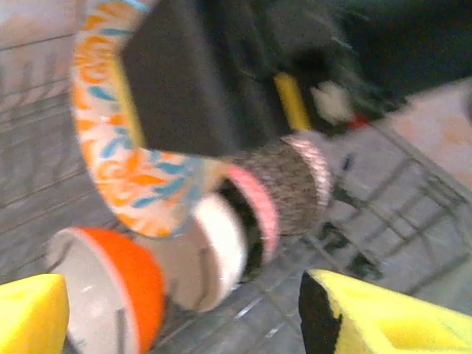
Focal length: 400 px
Comparing the speckled bowl at (292, 190) with the pink bowl at (263, 209), which one lies farther from the fingertips of the gripper?
A. the pink bowl B. the speckled bowl
Answer: B.
For a robot that picked up the white bowl at (206, 251), which way would it carry it to reach the speckled bowl at (292, 190), left or right in the frame?
A. left B. right
Answer: B.
To get the white bowl at (206, 251) onto the speckled bowl at (292, 190), is the required image direction down or up?
A. down B. up
Answer: B.
